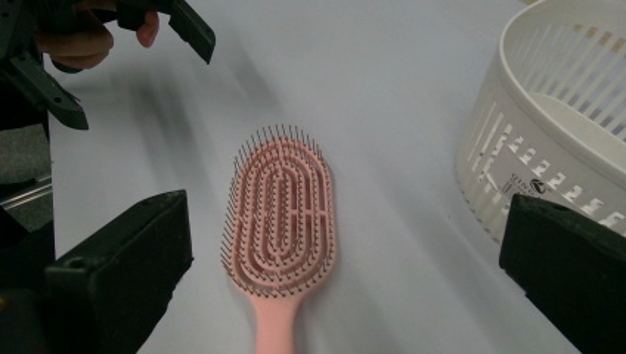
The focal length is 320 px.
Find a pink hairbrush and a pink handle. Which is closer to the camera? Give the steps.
Pink hairbrush: pixel (279, 250), depth: about 20.0 cm
Pink handle: pixel (276, 310), depth: about 17.6 cm
Comparison: 17.6 < 20.0
Closer: pink handle
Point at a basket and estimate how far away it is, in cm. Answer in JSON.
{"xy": [542, 149], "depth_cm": 14.1}
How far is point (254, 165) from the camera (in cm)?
24.0
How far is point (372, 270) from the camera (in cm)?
20.5
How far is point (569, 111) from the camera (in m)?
0.231
